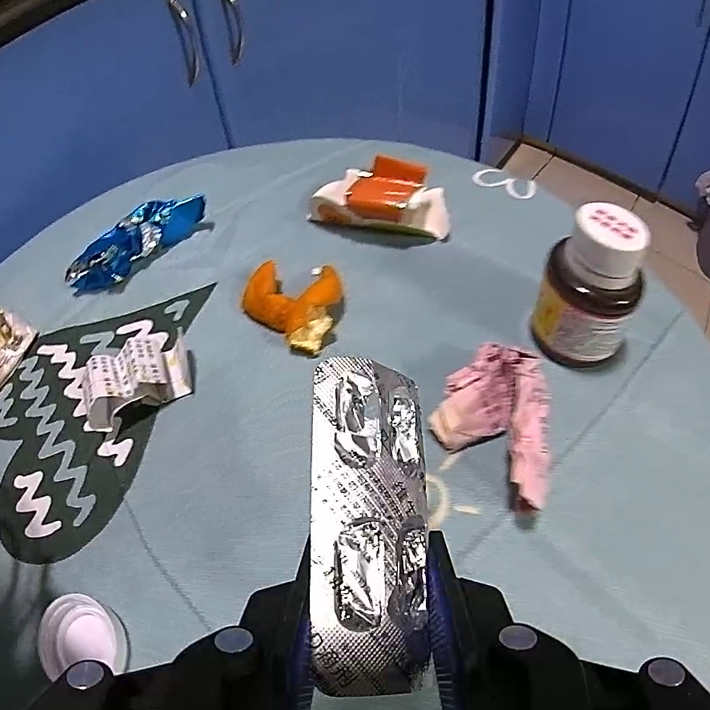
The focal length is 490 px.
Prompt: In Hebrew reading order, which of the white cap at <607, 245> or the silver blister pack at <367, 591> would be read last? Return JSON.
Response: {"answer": "the silver blister pack"}

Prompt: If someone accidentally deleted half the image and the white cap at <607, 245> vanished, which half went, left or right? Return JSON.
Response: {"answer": "right"}

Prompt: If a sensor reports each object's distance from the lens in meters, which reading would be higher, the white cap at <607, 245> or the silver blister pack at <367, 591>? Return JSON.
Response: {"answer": "the white cap"}

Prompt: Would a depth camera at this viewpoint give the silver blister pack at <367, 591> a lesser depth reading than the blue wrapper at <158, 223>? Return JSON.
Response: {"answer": "yes"}

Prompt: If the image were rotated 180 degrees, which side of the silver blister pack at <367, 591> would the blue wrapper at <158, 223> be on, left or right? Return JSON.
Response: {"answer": "right"}

